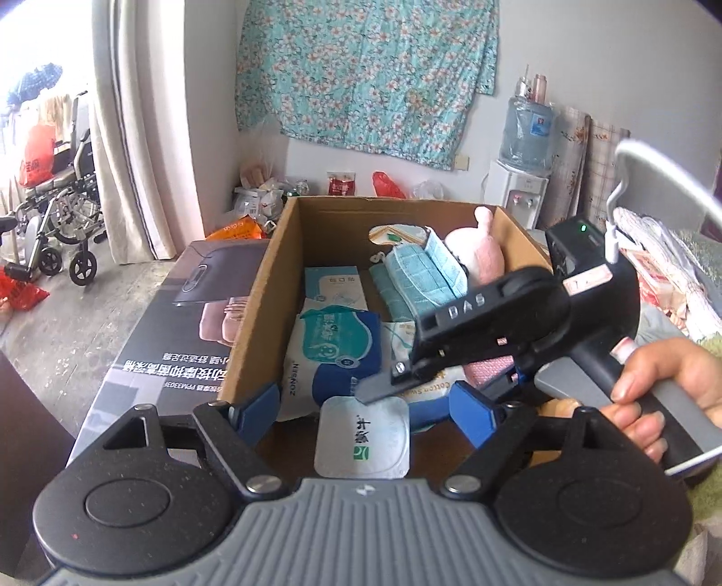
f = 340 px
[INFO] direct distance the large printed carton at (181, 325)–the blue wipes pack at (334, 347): 29.3 cm
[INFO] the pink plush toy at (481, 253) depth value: 38.7 cm
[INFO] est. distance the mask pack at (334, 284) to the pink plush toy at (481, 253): 18.5 cm
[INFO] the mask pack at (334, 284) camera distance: 42.0 cm
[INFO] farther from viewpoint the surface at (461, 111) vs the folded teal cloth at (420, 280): the surface at (461, 111)
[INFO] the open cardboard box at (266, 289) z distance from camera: 26.5 cm
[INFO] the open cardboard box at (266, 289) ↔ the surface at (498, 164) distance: 177.8 cm
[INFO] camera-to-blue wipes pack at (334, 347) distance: 31.1 cm
